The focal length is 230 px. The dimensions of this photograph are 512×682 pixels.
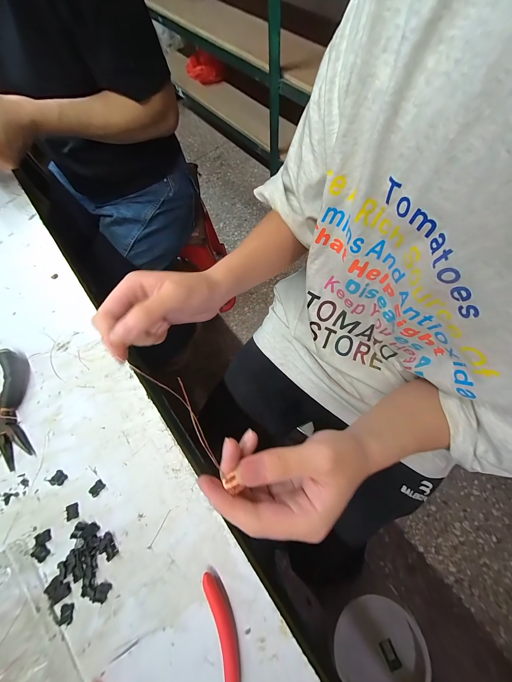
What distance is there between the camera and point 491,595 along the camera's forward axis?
0.687 metres

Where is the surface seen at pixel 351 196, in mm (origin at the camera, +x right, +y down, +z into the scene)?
(99, -151, 238)

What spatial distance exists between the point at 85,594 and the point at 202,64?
2077mm

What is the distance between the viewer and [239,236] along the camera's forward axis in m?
1.290

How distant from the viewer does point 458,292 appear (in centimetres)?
18.6

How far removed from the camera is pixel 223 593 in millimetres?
182

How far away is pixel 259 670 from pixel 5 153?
26.63 inches

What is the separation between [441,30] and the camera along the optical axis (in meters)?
0.143

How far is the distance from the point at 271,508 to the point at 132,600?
0.161 m

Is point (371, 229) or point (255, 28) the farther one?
point (255, 28)

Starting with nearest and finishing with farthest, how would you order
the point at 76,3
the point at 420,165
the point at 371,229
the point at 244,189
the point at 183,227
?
the point at 420,165
the point at 371,229
the point at 76,3
the point at 183,227
the point at 244,189

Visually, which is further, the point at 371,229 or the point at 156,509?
the point at 371,229

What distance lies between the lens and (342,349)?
1.209ft

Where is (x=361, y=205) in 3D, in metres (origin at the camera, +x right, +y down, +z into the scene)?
(0.102, -0.132, 0.222)

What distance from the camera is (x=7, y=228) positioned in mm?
356

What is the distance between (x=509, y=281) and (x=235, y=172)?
1.712 metres

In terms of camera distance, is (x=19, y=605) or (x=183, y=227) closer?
(x=19, y=605)

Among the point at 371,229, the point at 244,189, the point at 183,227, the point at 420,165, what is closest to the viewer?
the point at 420,165

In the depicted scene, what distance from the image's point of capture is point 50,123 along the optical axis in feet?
1.179

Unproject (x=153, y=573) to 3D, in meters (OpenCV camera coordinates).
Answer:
(-0.088, 0.200, 0.198)

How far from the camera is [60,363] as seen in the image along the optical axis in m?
0.272

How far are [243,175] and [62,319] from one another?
5.125 feet

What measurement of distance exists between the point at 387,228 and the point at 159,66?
450mm
